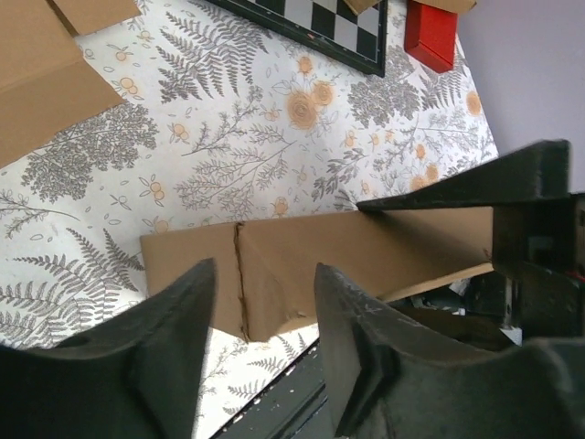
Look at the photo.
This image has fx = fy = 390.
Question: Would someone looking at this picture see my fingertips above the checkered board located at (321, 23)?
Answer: No.

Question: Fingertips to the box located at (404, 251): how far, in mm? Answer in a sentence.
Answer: From the end effector fingertips to the box located at (404, 251) it is 103 millimeters.

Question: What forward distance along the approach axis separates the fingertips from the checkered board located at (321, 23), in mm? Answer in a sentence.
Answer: The remaining forward travel before the fingers are even with the checkered board is 385 millimeters.

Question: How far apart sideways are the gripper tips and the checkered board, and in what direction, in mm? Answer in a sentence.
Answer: To be in line with the checkered board, the fingertips should slide 60 millimeters to the right.

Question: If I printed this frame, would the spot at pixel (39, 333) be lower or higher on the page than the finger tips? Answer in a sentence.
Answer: In the frame, the spot at pixel (39, 333) appears lower than the finger tips.

